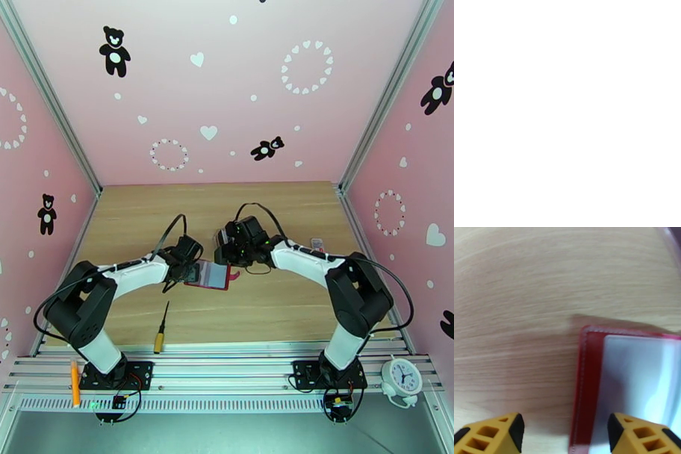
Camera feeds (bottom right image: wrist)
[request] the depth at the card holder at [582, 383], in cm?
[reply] approx. 10.2 cm
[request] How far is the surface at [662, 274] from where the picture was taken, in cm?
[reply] approx. 10.0 cm
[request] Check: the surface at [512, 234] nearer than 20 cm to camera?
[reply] yes
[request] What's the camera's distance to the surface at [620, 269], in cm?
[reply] approx. 10.0 cm
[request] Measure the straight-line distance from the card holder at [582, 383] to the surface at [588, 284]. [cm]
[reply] approx. 6.7 cm
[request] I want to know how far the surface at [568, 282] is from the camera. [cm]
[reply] approx. 10.1 cm
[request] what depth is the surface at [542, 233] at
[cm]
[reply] approx. 10.0 cm
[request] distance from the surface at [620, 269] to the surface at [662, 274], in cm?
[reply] approx. 3.9 cm
